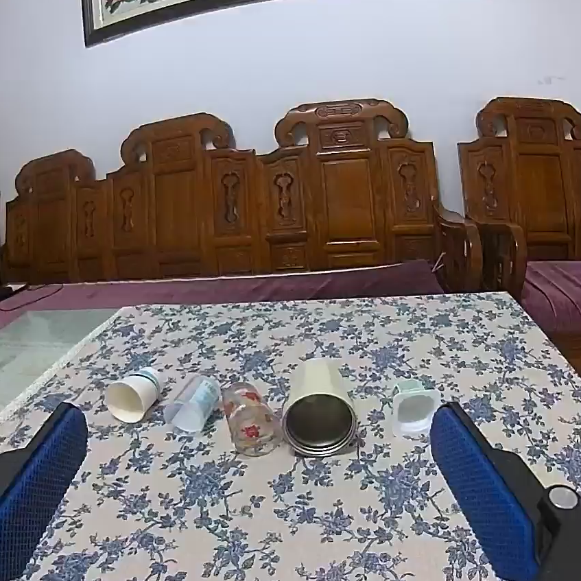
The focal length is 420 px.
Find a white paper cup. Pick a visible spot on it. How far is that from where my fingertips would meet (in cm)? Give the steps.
Where the fingertips would meet: pixel (263, 407), depth ≈ 12.9 cm
White paper cup: pixel (130, 396), depth ≈ 59.4 cm
Forward = object depth − fingertip depth = 59.4 − 12.9 = 46.5 cm
Right of the fingertips ≈ -19.2 cm
Down from the fingertips ≈ 12.0 cm
Distance = √(forward² + right² + down²) = √(46.5² + (-19.2)² + 12.0²) = 51.7 cm
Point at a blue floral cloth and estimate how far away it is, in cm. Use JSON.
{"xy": [279, 569], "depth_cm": 33.8}
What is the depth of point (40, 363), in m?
0.829
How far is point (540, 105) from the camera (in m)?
1.288
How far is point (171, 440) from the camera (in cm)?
55.2
